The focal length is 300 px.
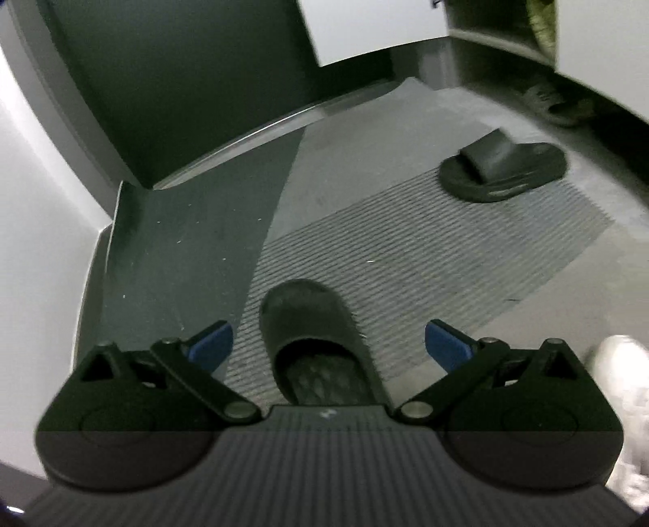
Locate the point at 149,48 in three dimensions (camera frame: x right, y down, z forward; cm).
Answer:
(-50.4, -57.1, 57.3)

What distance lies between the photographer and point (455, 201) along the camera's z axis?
0.481m

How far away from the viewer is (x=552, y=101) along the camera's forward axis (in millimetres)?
556

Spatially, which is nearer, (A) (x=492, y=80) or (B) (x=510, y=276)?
(B) (x=510, y=276)

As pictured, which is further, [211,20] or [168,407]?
[211,20]

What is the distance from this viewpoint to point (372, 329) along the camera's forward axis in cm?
38.6

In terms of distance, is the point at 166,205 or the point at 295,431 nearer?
the point at 295,431

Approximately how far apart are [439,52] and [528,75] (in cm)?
29.7

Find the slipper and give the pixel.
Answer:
(320, 345)

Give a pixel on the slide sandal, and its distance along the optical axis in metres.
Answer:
(503, 170), 0.454 metres

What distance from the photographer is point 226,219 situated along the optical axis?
1.945 feet

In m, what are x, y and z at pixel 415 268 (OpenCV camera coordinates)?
(0.119, 0.019, 0.424)

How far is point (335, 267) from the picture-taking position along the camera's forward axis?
0.459 metres

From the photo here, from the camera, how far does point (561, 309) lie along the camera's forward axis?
1.056ft

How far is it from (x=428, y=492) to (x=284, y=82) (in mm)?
969

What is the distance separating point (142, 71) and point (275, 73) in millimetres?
402

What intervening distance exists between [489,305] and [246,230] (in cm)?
43.4

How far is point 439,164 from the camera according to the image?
1.791 feet

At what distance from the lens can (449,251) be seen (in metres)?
0.427
